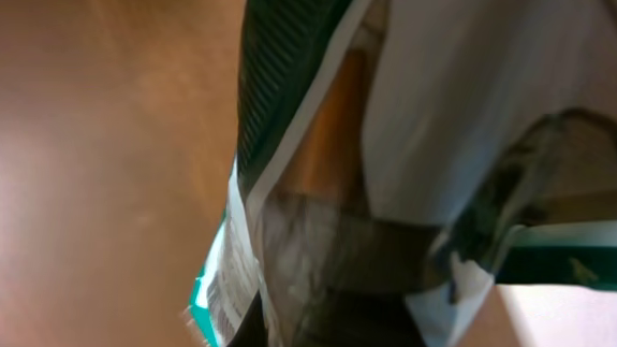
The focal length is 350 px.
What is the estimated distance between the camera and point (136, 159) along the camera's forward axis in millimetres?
320

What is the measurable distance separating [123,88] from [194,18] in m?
0.10

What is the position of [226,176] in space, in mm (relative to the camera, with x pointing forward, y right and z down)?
(362, -85, 3)

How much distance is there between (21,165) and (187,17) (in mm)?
198

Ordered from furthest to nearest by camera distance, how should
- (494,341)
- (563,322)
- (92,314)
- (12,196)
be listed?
(494,341), (563,322), (92,314), (12,196)

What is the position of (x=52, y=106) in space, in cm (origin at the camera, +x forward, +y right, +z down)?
(28.7, -21.8, -5.7)

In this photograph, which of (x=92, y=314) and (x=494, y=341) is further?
(x=494, y=341)

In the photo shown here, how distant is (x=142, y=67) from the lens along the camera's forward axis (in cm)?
32.1

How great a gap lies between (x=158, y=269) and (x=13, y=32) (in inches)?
9.25

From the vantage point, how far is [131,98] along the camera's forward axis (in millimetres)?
317

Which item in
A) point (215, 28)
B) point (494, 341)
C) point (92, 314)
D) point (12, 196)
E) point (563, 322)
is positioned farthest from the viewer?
point (494, 341)

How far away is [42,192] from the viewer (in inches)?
11.21

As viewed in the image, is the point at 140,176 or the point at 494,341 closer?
the point at 140,176

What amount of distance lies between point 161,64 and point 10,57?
0.381ft

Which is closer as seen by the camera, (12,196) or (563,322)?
(12,196)

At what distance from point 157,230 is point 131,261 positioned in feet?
0.12

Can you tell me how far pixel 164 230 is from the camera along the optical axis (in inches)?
13.12

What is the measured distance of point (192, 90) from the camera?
34.4 cm

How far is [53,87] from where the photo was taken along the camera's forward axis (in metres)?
0.29

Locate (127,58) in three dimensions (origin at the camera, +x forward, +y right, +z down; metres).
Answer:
(0.314, -0.168, -0.106)

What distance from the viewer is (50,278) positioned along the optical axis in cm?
28.9

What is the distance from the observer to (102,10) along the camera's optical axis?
304 mm

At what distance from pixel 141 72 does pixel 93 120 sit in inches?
2.42
